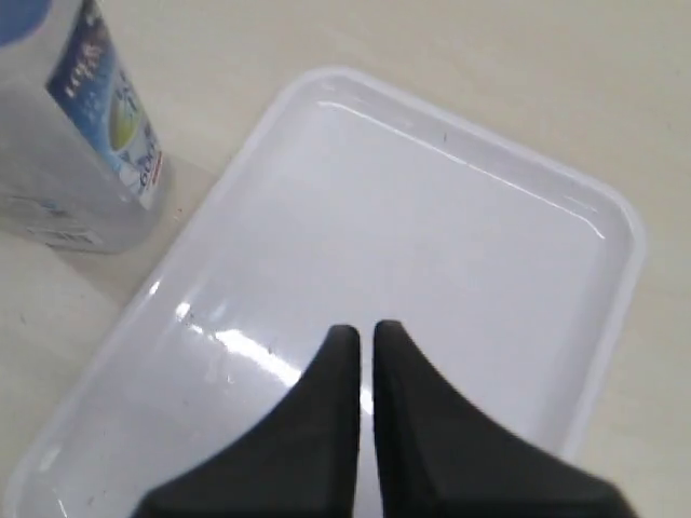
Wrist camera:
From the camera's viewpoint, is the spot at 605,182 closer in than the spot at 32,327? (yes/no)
no
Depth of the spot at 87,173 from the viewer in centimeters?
approximately 18.2 centimetres
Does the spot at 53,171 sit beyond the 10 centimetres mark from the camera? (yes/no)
yes
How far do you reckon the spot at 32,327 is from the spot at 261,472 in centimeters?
approximately 22.2 centimetres
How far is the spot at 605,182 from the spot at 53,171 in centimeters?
approximately 25.7 centimetres
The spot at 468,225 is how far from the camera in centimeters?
approximately 27.2 centimetres
